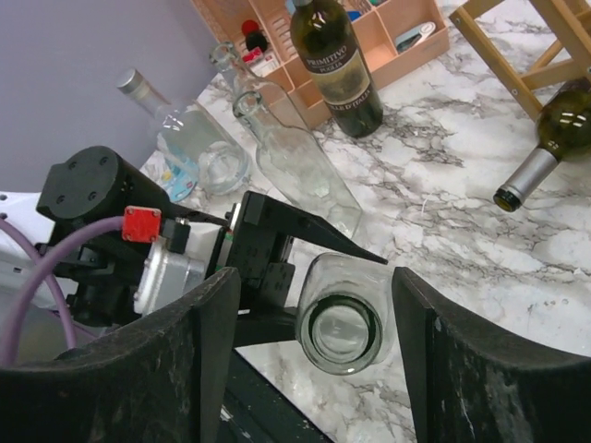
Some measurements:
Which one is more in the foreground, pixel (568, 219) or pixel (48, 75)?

pixel (568, 219)

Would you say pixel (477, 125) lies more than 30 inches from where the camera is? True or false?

False

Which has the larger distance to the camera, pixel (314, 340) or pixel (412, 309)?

pixel (314, 340)

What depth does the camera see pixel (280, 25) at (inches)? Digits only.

31.7

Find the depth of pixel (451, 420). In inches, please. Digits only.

3.0

